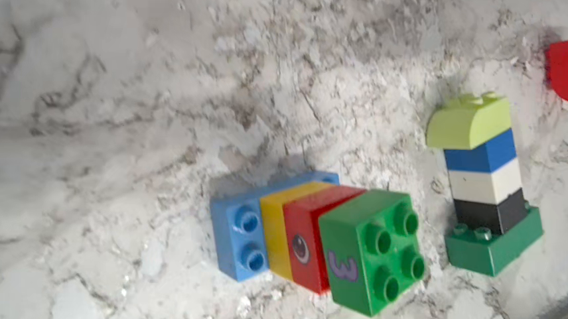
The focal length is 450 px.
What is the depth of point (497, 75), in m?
0.339
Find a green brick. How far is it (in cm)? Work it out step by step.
Position in the image: (375, 264)
Edges: (325, 261), (417, 244)
Size in pixels = √((417 - 325)² + (261 - 244)²) = 94 px
Real size ≈ 3.5 cm
Distance from the camera = focal length × real size / size in pixels = 450 × 3.5 / 94 = 16.8 cm
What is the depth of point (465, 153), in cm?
28.8
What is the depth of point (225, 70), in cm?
21.6
